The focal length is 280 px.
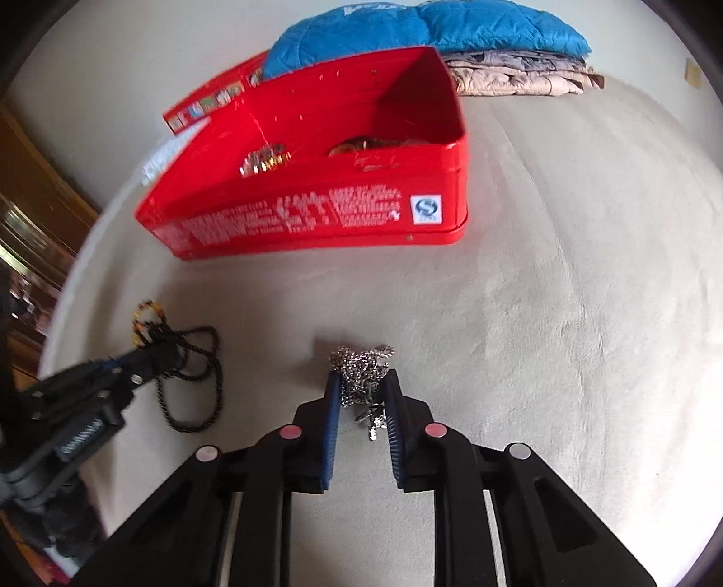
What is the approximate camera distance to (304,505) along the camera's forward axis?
11.0 cm

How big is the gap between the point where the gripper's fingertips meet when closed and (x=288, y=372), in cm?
4.4

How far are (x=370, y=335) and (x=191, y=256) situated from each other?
177mm

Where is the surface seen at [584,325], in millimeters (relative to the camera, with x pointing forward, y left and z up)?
(112, -118, -9)

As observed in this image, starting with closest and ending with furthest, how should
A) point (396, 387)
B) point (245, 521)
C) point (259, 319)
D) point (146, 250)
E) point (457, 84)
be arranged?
point (245, 521) → point (396, 387) → point (259, 319) → point (457, 84) → point (146, 250)

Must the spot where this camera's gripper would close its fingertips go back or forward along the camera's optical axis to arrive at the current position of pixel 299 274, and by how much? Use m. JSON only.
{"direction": "forward", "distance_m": 0.043}

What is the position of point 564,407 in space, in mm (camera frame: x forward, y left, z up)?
(100, -97, -47)

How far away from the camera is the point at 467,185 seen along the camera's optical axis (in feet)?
0.56

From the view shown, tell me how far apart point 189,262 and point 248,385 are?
5.62 inches

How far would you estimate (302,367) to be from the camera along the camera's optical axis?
14.4 centimetres

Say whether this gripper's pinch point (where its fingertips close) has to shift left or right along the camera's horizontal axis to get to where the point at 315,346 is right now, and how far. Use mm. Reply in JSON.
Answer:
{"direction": "left", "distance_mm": 26}

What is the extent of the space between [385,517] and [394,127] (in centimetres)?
30.2

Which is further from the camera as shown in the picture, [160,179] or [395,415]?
[160,179]

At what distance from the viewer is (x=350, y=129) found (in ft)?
0.81

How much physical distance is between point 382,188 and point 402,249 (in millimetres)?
45

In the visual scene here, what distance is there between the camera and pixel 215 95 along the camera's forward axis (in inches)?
13.26

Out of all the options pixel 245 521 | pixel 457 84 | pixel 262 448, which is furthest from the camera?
pixel 457 84

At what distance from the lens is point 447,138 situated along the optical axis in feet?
0.65

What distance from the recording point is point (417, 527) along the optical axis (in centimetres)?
9.5

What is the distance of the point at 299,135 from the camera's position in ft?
0.88

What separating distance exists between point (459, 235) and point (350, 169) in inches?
2.90

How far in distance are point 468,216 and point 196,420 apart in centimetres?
20.9

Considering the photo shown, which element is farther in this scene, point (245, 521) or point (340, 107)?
point (340, 107)

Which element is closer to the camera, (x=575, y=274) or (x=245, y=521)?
(x=245, y=521)

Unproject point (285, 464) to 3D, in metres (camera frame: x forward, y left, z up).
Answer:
(0.066, 0.021, -0.043)

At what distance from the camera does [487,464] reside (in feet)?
0.21

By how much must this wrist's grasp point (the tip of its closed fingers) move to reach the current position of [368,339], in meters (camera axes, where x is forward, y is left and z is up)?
(0.012, -0.002, 0.020)
